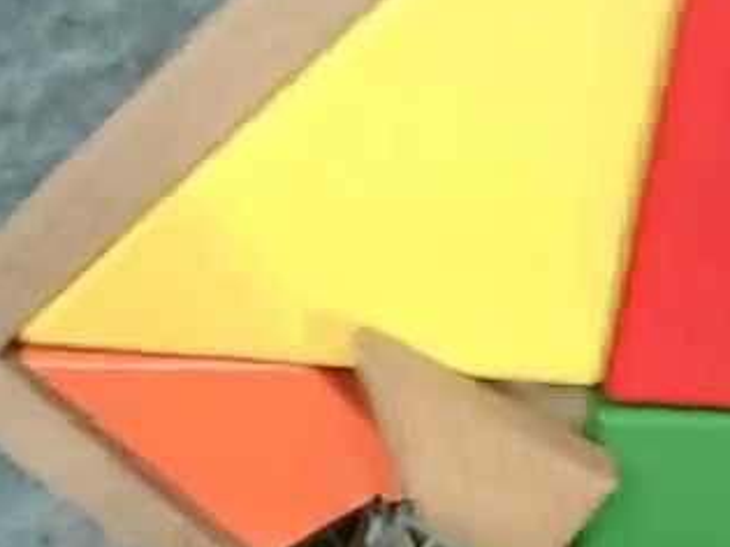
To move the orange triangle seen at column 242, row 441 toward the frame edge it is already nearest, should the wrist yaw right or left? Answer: right
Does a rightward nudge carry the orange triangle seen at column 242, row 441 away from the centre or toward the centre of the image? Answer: toward the centre
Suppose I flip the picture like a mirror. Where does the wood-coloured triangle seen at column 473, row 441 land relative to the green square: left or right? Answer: right
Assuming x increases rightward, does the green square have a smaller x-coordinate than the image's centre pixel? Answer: no
